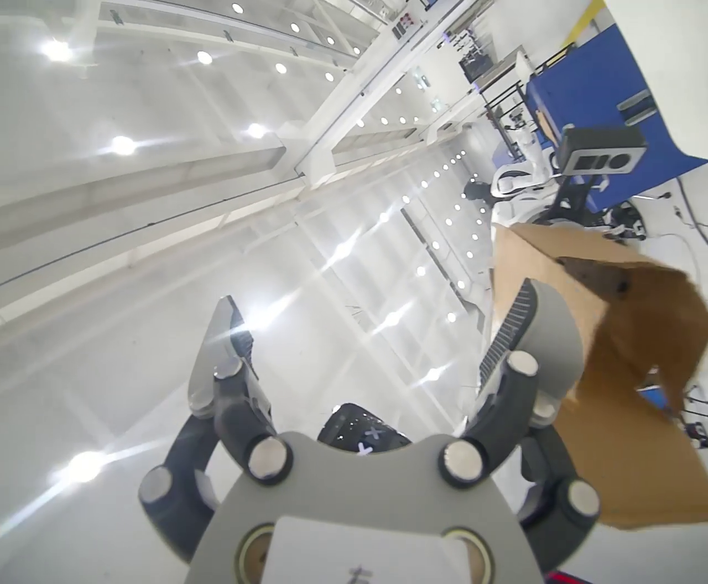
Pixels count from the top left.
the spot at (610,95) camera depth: 93 cm.
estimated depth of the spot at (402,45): 377 cm.
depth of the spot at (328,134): 429 cm.
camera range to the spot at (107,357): 287 cm.
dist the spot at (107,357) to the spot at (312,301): 267 cm.
